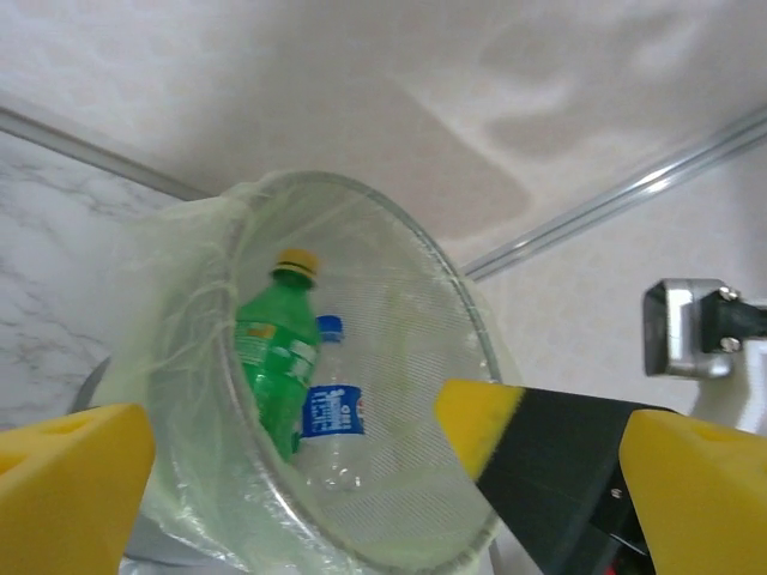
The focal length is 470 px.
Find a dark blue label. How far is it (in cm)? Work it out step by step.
Position in the image: (333, 406)
Edge pixels: (331, 386), (333, 434)
Size in the image = sqrt((333 - 331)^2 + (434 - 386)^2) = 48 px
Real size: about 3.9 cm
Depth = focal length * real size / size in the image = 470 * 3.9 / 48 = 38.2 cm
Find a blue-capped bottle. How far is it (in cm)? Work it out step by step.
Position in the image: (331, 458)
Edge pixels: (331, 315), (331, 490)
Size in the image = 490 - 315 = 175 px
Real size: about 15.6 cm
Depth = focal length * real size / size in the image = 470 * 15.6 / 175 = 41.9 cm
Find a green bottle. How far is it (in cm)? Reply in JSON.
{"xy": [276, 328], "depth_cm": 31.3}
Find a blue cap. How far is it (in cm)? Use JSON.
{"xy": [328, 324], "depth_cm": 45.2}
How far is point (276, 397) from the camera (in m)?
0.31
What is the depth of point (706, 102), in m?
0.62
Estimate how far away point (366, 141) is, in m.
0.59
